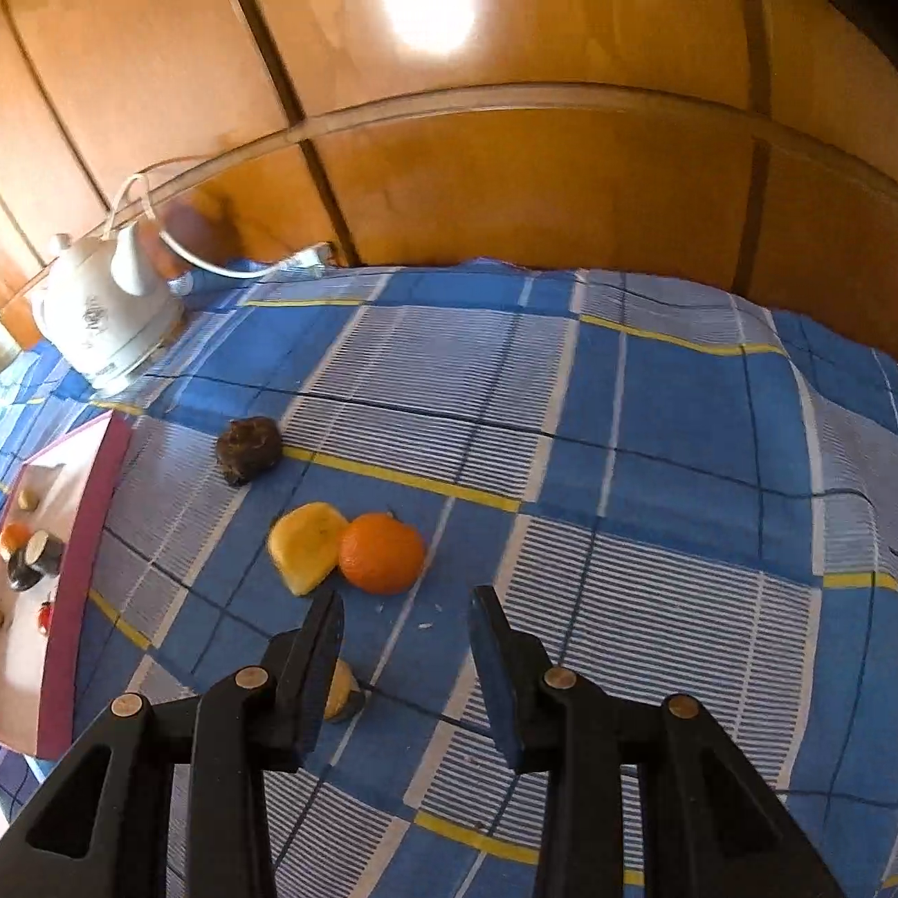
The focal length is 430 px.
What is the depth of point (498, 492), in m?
0.22
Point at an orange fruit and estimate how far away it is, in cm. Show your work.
Position in the image: (380, 557)
Endpoints: (342, 534), (419, 573)
Span in pixels = sqrt((419 - 342)^2 + (573 - 534)^2) = 86 px
True span: about 3.9 cm
Distance = focal length * true span / span in pixels = 430 * 3.9 / 86 = 19.5 cm
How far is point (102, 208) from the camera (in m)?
0.42
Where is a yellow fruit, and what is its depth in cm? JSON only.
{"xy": [304, 542], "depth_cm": 20.1}
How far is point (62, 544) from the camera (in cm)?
26.8
